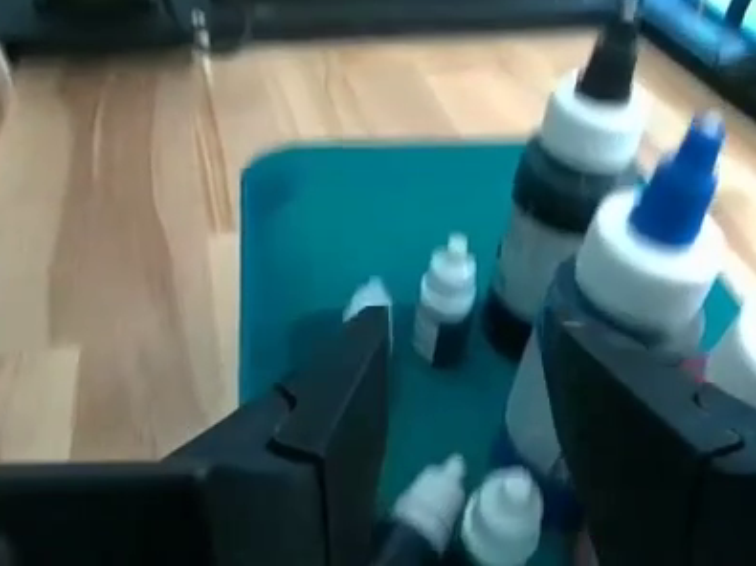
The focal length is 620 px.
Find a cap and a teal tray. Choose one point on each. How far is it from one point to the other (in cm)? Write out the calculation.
Cap: at (678, 194), depth ≈ 11.8 cm
Teal tray: at (351, 205), depth ≈ 20.6 cm
Gap across the image ≈ 7.1 cm
Depth gap = 20.6 - 11.8 = 8.8 cm
Distance = √(gap across the image² + depth gap²) = √(7.1² + 8.8²) = 11.3 cm
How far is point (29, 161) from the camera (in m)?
0.28
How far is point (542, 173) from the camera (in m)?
0.18
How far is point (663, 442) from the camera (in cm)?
6.5
